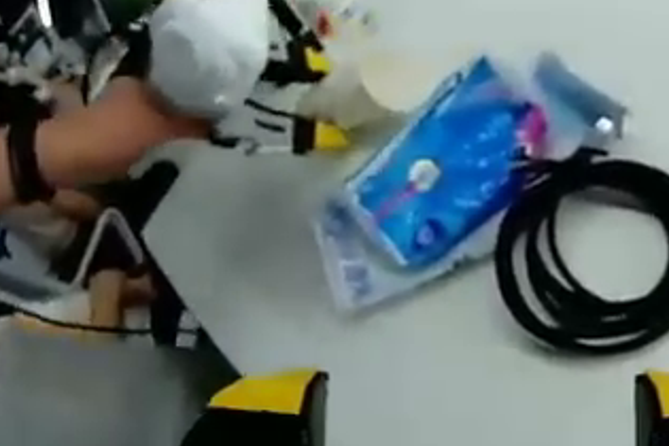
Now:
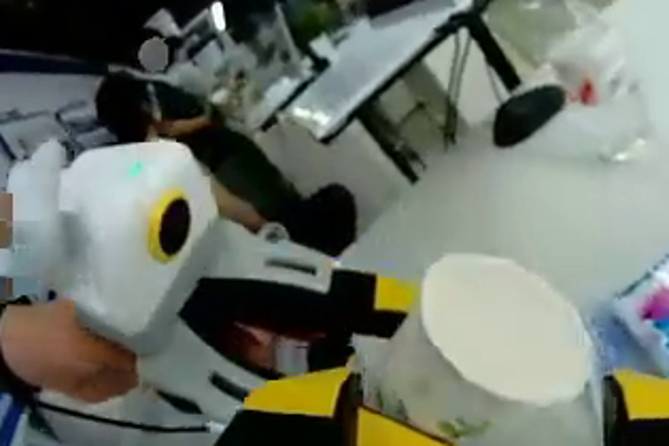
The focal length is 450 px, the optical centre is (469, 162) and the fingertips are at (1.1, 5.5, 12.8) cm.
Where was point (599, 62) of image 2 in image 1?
out of view
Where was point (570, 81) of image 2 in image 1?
[310, 18]
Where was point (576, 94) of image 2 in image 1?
[316, 28]
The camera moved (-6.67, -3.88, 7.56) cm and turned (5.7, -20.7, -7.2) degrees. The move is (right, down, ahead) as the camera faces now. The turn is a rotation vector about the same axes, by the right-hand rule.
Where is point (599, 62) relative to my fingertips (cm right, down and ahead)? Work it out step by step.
Same point in image 1: out of view, so can't triangulate
Depth by eye ≈ 33.4 cm
Right of the camera ≈ 10.1 cm
Down from the camera ≈ -7.8 cm
Offset = (right, down, depth) - fingertips = (10.1, -7.8, 33.4) - (1.1, 5.5, 12.8) = (9.0, -13.3, 20.6) cm
Would closing now pinch that exact spot? no
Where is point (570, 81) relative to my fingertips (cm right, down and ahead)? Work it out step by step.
Same point in image 1: (310, 18)
Lens distortion: too large to triangulate
Depth by eye ≈ 35.5 cm
Right of the camera ≈ 8.1 cm
Down from the camera ≈ -6.5 cm
Offset = (right, down, depth) - fingertips = (8.1, -6.5, 35.5) - (1.1, 5.5, 12.8) = (7.0, -12.0, 22.7) cm
Would closing now pinch that exact spot? no
